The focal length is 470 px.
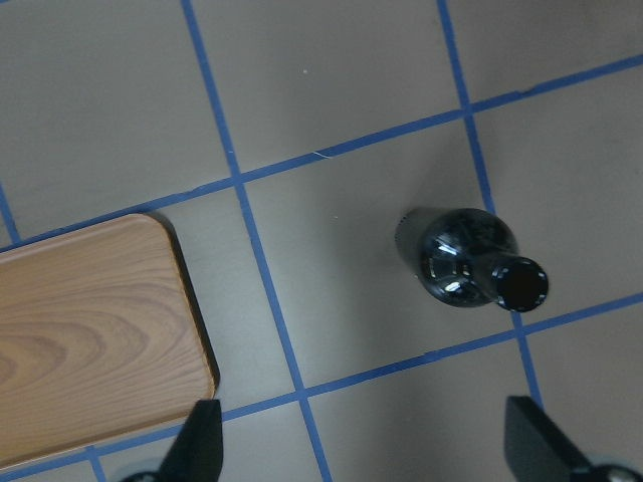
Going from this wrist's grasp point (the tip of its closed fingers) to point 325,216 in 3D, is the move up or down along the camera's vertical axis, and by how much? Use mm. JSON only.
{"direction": "up", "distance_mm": 85}

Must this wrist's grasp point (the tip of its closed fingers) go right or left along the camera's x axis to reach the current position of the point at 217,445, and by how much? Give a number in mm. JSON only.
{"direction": "left", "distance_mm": 45}

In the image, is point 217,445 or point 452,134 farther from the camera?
point 452,134

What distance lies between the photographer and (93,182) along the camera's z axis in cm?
49.2

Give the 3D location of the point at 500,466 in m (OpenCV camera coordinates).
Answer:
(0.193, 0.245, 0.510)

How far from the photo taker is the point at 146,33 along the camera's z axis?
0.474m

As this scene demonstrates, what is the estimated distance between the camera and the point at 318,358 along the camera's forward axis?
50.4cm

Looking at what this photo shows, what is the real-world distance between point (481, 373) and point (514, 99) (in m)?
0.287

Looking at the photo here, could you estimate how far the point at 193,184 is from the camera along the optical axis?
489mm

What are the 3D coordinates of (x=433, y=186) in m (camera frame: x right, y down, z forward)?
(0.113, -0.058, 0.481)

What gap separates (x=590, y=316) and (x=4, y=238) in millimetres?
630

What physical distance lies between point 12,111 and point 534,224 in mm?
557

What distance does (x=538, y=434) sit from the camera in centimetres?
12.4

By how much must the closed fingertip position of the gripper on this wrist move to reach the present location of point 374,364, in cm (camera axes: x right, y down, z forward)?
(4.1, 7.3, 34.3)

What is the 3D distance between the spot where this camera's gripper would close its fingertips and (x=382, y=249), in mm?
337

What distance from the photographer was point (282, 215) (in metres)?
0.489

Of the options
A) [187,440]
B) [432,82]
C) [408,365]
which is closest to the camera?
[187,440]

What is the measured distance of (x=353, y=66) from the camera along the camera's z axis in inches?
18.55

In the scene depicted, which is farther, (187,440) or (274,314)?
(274,314)

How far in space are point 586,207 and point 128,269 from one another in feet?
1.587

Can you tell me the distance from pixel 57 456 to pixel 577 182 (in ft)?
2.095

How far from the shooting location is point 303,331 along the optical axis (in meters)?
0.501

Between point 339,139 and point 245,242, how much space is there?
0.478 feet

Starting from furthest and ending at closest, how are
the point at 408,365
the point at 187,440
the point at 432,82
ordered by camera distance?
1. the point at 408,365
2. the point at 432,82
3. the point at 187,440

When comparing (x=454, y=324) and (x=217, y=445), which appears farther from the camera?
(x=454, y=324)

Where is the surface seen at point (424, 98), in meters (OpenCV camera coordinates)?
(0.101, -0.146, 0.472)

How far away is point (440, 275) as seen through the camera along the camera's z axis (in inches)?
12.56
